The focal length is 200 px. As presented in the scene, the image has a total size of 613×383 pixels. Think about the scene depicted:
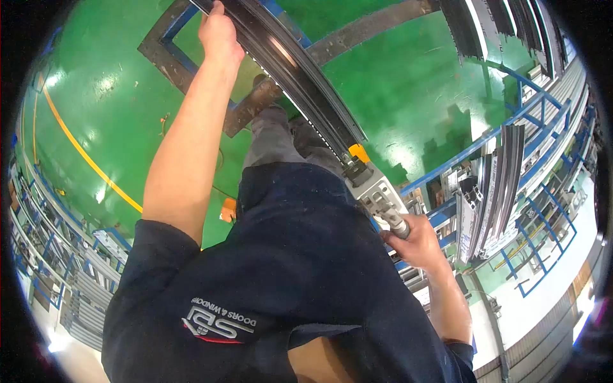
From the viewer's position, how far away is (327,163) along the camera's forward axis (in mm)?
677

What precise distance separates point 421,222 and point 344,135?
9.12 inches

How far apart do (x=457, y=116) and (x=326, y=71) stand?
1.077 metres

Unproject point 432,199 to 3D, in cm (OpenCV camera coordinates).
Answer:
(131.0, 5.1, 179.5)

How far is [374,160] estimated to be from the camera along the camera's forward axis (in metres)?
1.464

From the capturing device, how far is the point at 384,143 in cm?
132.3

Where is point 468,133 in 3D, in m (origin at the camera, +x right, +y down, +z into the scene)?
(1.425, -0.542, 1.257)

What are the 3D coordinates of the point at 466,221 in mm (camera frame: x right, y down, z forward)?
(610, 106, 576)

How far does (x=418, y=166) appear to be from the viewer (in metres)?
1.488

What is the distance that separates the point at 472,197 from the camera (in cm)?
50.8

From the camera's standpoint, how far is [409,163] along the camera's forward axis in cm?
144.7

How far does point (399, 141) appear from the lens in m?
1.296

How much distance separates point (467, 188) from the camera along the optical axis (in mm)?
517

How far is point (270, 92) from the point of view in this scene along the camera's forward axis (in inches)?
13.66

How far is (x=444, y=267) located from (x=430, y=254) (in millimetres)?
46
